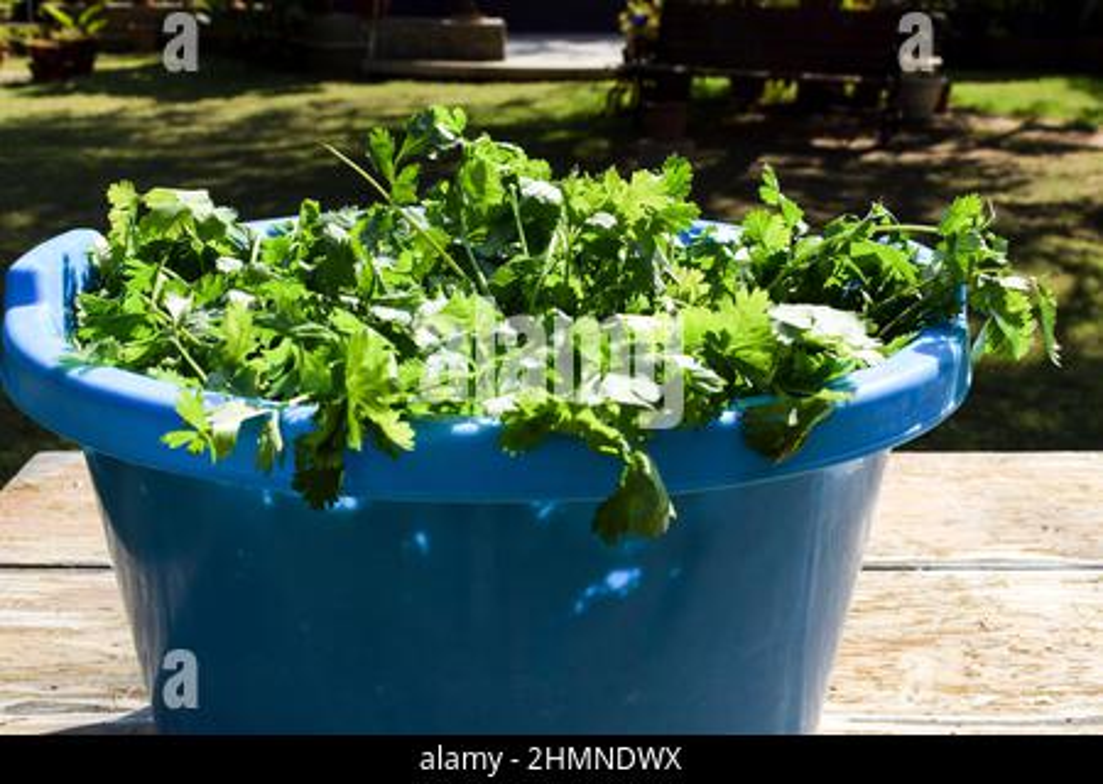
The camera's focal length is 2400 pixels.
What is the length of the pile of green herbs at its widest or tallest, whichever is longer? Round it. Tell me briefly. I'd put the pile of green herbs at 37 cm.
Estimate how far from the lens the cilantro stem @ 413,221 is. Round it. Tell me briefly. Approximately 94 cm.
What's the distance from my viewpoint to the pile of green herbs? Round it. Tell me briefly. 92 cm, roughly.
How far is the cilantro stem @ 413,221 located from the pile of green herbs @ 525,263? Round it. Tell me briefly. Looks like 5 cm.
